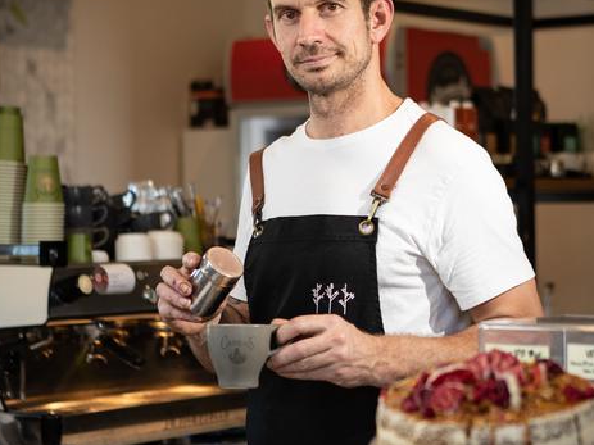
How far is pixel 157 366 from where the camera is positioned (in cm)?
352

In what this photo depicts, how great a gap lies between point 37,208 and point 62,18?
144 inches

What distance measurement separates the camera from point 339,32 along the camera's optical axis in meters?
2.22

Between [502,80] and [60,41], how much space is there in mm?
2243

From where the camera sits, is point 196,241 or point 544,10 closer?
point 196,241

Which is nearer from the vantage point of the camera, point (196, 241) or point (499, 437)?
point (499, 437)

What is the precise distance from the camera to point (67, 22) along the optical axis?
22.4 feet

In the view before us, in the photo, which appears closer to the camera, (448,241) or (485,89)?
(448,241)

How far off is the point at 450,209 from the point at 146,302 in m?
1.40

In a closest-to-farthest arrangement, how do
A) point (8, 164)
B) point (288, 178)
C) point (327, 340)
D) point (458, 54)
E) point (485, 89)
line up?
1. point (327, 340)
2. point (288, 178)
3. point (8, 164)
4. point (485, 89)
5. point (458, 54)

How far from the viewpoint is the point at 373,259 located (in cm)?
224

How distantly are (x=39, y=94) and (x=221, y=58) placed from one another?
4.63ft

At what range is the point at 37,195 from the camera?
333 cm

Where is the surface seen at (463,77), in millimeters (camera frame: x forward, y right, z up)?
(6589, 780, 678)

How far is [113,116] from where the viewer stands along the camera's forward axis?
7220 millimetres

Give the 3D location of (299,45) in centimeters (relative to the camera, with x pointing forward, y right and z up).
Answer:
(220, 0, 28)

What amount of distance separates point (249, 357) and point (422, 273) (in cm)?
41

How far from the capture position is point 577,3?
276 inches

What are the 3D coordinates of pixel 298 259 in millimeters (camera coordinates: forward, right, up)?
(2320, 2, -61)

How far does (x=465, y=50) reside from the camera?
21.9ft

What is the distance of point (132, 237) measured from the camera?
352 cm

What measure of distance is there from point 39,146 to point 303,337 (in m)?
4.84

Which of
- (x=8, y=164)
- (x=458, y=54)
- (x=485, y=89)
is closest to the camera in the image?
(x=8, y=164)
